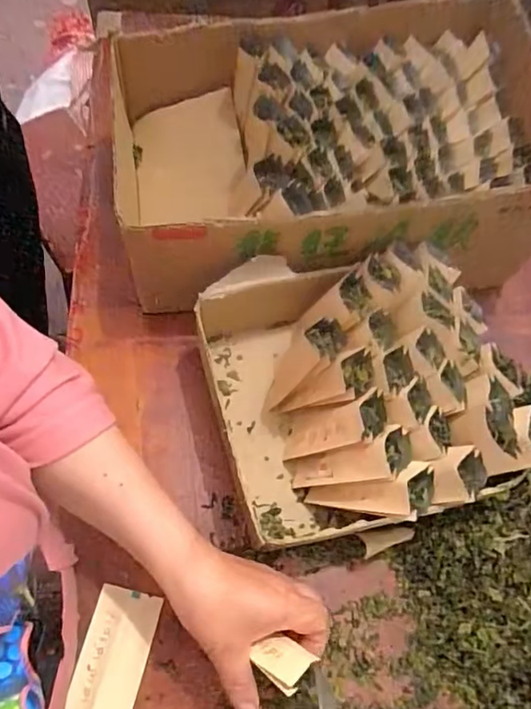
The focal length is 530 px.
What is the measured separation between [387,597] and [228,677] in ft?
0.548

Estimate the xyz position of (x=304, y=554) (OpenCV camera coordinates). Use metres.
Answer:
(0.033, 0.174, 0.446)

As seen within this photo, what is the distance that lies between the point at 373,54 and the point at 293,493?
43.9cm

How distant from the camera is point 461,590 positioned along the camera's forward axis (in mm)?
431

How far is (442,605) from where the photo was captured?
1.417 feet

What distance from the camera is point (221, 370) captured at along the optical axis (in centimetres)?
51.3

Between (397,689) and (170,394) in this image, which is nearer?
(397,689)

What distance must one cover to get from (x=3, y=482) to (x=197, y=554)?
133mm

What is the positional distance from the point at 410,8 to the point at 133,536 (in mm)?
549

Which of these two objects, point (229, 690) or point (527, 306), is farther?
point (527, 306)

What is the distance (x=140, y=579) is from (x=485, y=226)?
0.429m

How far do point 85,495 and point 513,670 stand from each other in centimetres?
35.4

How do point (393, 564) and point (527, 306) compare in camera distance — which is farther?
point (527, 306)

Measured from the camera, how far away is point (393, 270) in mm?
460

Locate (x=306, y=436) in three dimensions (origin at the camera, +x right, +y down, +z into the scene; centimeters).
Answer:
(3.4, 7.2, 45.2)

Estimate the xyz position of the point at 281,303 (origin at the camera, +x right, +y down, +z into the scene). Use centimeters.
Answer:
(1.4, -4.6, 51.9)

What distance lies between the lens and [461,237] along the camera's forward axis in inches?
19.79

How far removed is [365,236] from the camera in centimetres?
47.5

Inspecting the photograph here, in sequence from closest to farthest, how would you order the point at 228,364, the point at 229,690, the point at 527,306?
the point at 229,690 → the point at 228,364 → the point at 527,306

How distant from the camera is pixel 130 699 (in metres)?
0.384

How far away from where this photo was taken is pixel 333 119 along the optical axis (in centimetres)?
52.7

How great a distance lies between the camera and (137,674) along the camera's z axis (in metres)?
0.394

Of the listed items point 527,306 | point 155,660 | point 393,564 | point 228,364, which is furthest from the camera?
point 527,306
